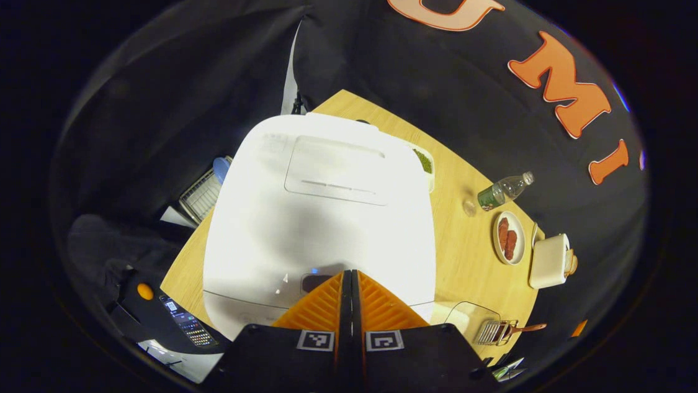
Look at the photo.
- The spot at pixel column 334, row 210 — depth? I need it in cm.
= 19.6
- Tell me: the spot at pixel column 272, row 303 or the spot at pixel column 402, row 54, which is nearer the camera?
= spot at pixel column 272, row 303
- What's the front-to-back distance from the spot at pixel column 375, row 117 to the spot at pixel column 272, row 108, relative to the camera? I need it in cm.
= 26.2
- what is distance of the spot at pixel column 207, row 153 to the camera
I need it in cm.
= 61.9
